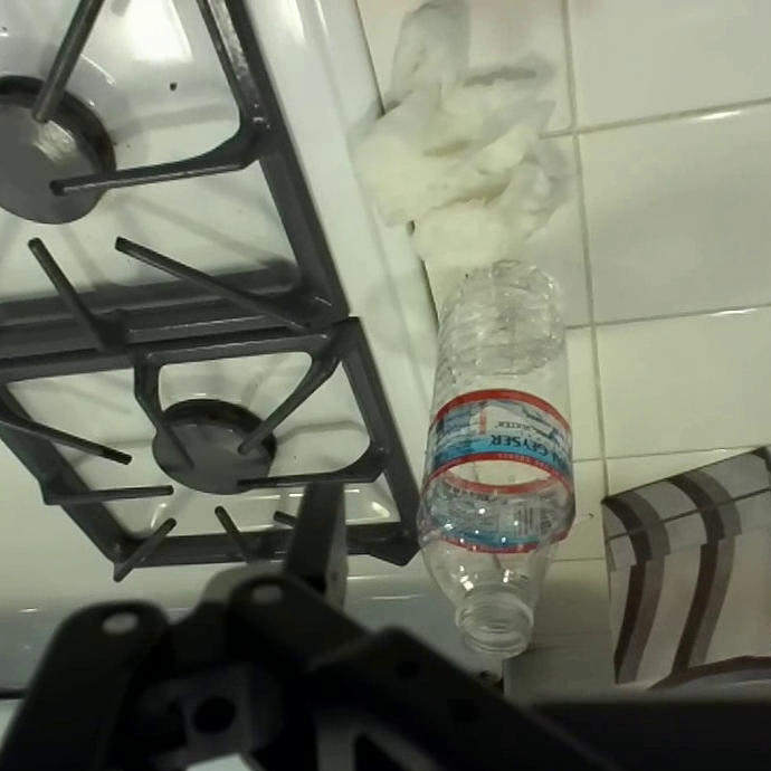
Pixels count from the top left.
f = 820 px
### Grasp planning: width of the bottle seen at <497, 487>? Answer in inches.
2.3

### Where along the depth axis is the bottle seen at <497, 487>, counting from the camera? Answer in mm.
311

